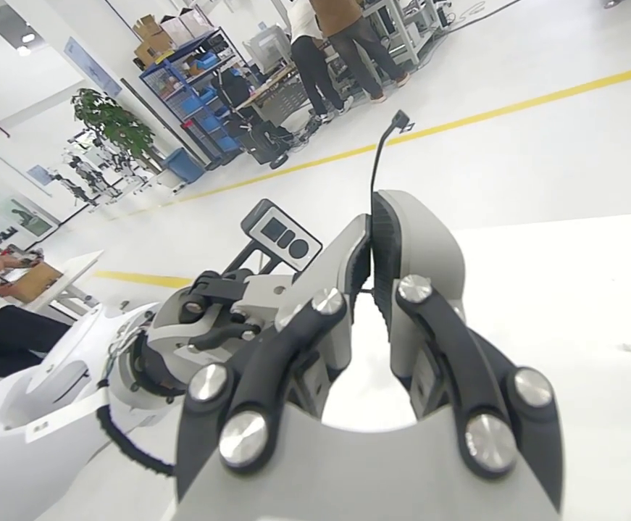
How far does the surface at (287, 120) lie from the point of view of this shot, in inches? 163.6 inches
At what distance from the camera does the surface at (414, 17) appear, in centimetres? 328.0 centimetres
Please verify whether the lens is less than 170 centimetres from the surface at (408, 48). Nope
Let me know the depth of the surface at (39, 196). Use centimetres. 600.3 centimetres
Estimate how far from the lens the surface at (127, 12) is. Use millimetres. 4088 millimetres
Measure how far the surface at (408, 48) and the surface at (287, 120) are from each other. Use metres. 1.775 metres
